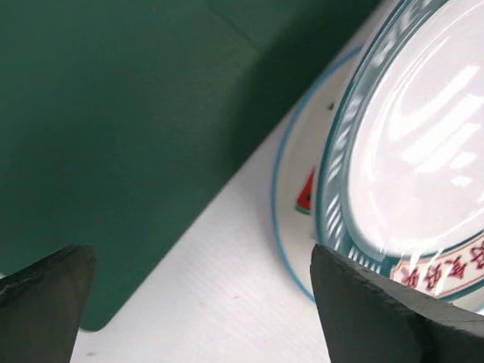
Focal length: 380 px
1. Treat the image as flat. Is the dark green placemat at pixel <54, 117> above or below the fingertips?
Above
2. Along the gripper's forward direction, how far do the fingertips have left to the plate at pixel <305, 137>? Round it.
About 11 cm
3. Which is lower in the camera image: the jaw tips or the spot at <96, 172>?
The jaw tips
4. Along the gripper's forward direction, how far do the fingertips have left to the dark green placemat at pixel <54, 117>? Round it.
About 11 cm
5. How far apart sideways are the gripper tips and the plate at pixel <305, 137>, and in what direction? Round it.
7 cm to the right
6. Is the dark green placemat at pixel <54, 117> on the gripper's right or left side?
Left
